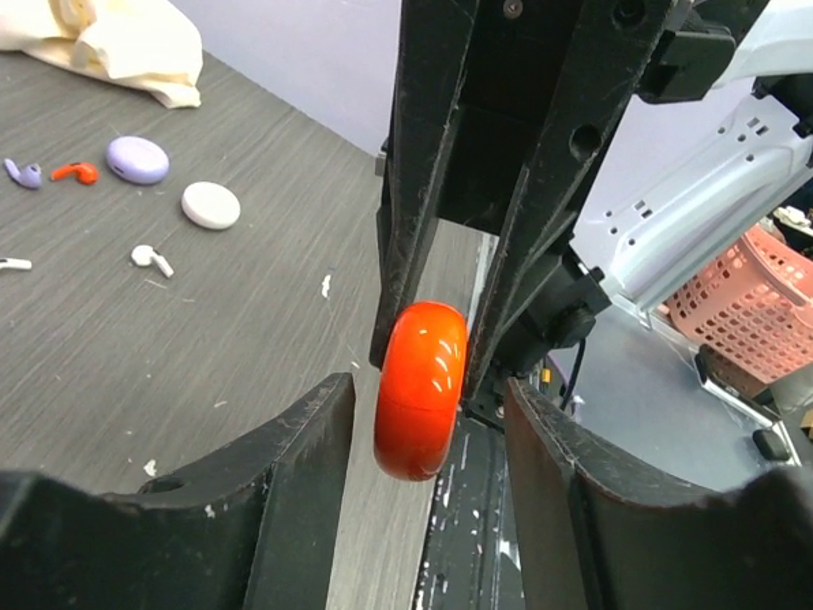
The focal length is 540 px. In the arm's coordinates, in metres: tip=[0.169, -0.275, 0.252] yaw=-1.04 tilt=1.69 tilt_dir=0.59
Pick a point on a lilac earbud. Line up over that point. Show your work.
Lilac earbud: pixel (18, 172)
Where the gripper would land: (426, 384)
Gap right in the picture ≈ -0.241 m
Gap up in the picture ≈ 0.277 m
Picture right, in the arm's axes = (cos(yaw), sin(yaw)) = (cos(-1.04), sin(-1.04)) = (0.506, -0.862)
Picture up, in the arm's axes = (-sin(yaw), cos(yaw)) = (0.862, 0.506)
Move = gap right × picture right + gap up × picture up = -0.241 × (0.506, -0.862) + 0.277 × (0.862, 0.506) = (0.117, 0.348) m
Goal = tip + move = (0.169, -0.275) + (0.117, 0.348) = (0.286, 0.073) m
Length of the move = √(0.117² + 0.348²) = 0.367 m
Lined up before the move (within 0.02 m)? 0.367 ≥ 0.02, so no
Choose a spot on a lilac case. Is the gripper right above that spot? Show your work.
Lilac case: pixel (138, 160)
Where the gripper would land: (426, 384)
Gap right in the picture ≈ -0.177 m
Gap up in the picture ≈ 0.334 m
Picture right, in the arm's axes = (cos(yaw), sin(yaw)) = (cos(-1.04), sin(-1.04)) = (0.506, -0.862)
Picture up, in the arm's axes = (-sin(yaw), cos(yaw)) = (0.862, 0.506)
Move = gap right × picture right + gap up × picture up = -0.177 × (0.506, -0.862) + 0.334 × (0.862, 0.506) = (0.198, 0.322) m
Goal = tip + move = (0.169, -0.275) + (0.198, 0.322) = (0.367, 0.047) m
Length of the move = √(0.198² + 0.322²) = 0.378 m
Lined up (within 0.02 m)? 0.378 ≥ 0.02, so no
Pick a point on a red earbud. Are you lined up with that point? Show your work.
Red earbud: pixel (75, 171)
Where the gripper would land: (426, 384)
Gap right in the picture ≈ -0.213 m
Gap up in the picture ≈ 0.303 m
Picture right, in the arm's axes = (cos(yaw), sin(yaw)) = (cos(-1.04), sin(-1.04)) = (0.506, -0.862)
Picture up, in the arm's axes = (-sin(yaw), cos(yaw)) = (0.862, 0.506)
Move = gap right × picture right + gap up × picture up = -0.213 × (0.506, -0.862) + 0.303 × (0.862, 0.506) = (0.153, 0.337) m
Goal = tip + move = (0.169, -0.275) + (0.153, 0.337) = (0.322, 0.062) m
Length of the move = √(0.153² + 0.337²) = 0.370 m
Lined up (within 0.02 m)? 0.370 ≥ 0.02, so no
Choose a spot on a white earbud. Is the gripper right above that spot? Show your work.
White earbud: pixel (152, 257)
Where the gripper would land: (426, 384)
Gap right in the picture ≈ -0.129 m
Gap up in the picture ≈ 0.242 m
Picture right, in the arm's axes = (cos(yaw), sin(yaw)) = (cos(-1.04), sin(-1.04)) = (0.506, -0.862)
Picture up, in the arm's axes = (-sin(yaw), cos(yaw)) = (0.862, 0.506)
Move = gap right × picture right + gap up × picture up = -0.129 × (0.506, -0.862) + 0.242 × (0.862, 0.506) = (0.143, 0.234) m
Goal = tip + move = (0.169, -0.275) + (0.143, 0.234) = (0.312, -0.041) m
Length of the move = √(0.143² + 0.234²) = 0.274 m
Lined up (within 0.02 m)? 0.274 ≥ 0.02, so no
